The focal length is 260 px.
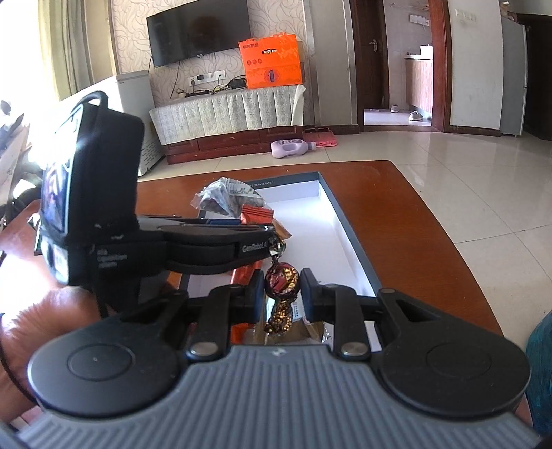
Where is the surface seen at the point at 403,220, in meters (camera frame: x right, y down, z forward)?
(0.167, 0.013, 0.323)

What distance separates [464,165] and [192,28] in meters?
2.388

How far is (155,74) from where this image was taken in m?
1.897

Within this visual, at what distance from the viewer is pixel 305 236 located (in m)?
0.315

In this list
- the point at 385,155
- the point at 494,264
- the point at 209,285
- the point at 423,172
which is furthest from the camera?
the point at 385,155

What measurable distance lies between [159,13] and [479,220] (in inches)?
107.41

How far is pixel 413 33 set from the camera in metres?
2.467

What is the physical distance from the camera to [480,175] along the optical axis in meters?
1.317

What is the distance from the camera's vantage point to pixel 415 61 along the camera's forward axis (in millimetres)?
2470

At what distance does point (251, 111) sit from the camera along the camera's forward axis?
1.738m

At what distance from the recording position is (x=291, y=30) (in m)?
1.729

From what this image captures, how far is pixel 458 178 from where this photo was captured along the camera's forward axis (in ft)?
4.274

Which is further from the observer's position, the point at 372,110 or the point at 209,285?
the point at 372,110

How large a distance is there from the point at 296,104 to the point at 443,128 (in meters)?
1.578

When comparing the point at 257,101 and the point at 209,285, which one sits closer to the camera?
the point at 209,285

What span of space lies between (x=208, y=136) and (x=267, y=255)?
74.70 inches

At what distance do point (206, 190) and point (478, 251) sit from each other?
3.414ft

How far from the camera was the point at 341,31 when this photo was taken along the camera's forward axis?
1.668m

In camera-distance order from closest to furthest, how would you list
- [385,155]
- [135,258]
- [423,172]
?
[135,258]
[423,172]
[385,155]

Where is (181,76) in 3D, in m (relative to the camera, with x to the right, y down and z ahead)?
(-0.904, -1.218, 1.934)

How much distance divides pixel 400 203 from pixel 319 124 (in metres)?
1.945

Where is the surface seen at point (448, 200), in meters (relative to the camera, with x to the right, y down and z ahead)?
(0.868, -0.056, 1.125)

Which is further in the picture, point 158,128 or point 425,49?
point 425,49
